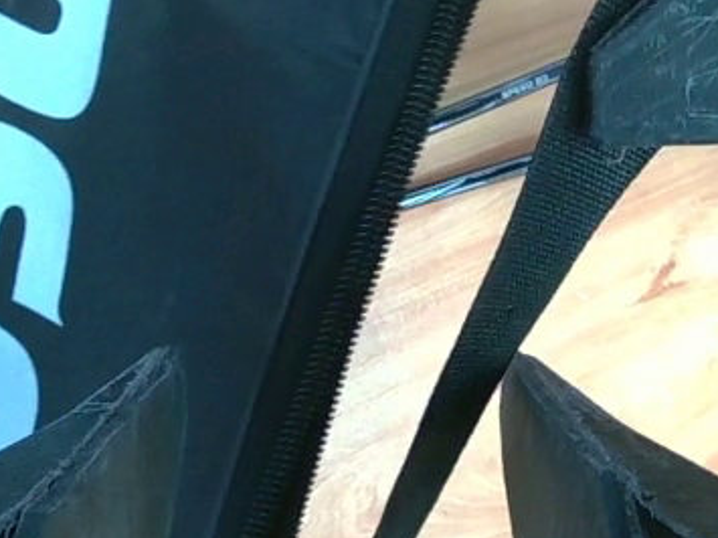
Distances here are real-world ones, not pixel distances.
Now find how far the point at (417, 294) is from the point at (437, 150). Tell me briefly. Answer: Close to 49 millimeters.
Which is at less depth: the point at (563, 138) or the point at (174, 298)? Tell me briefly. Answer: Looks like the point at (563, 138).
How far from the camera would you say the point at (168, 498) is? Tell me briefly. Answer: Looks like 132 millimeters.
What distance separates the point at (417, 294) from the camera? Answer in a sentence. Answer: I'd say 295 millimeters.
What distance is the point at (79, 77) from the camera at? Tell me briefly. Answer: Around 197 millimeters.
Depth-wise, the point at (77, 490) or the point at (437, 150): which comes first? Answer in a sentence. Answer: That would be the point at (77, 490).
